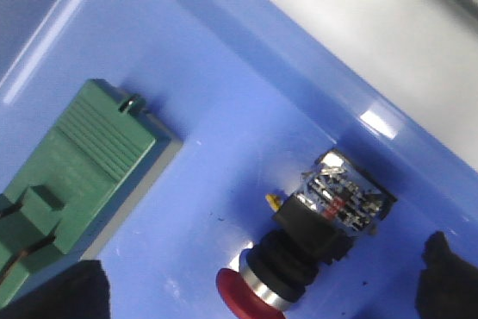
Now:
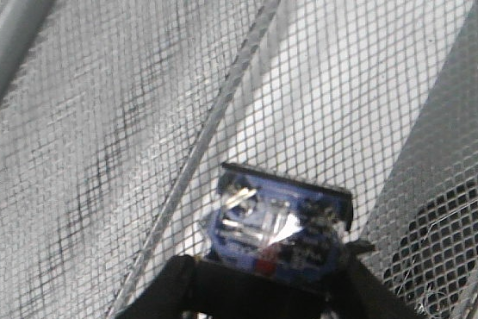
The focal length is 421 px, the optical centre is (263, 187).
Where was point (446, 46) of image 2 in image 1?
out of view
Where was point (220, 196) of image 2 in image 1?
moved
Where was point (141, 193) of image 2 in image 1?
out of view
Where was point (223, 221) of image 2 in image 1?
moved
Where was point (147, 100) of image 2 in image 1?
out of view
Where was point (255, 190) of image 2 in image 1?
moved
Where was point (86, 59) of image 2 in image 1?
out of view
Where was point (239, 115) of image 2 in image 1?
out of view
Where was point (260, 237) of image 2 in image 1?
moved
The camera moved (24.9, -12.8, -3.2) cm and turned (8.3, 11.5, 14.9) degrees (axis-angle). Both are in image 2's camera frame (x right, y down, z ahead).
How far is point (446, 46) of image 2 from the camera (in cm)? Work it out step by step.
Same point in image 1: out of view, so can't triangulate
Estimated depth ≈ 23.3 cm
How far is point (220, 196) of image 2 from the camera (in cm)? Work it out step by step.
Same point in image 1: it moved, so can't triangulate
Estimated depth ≈ 10.7 cm
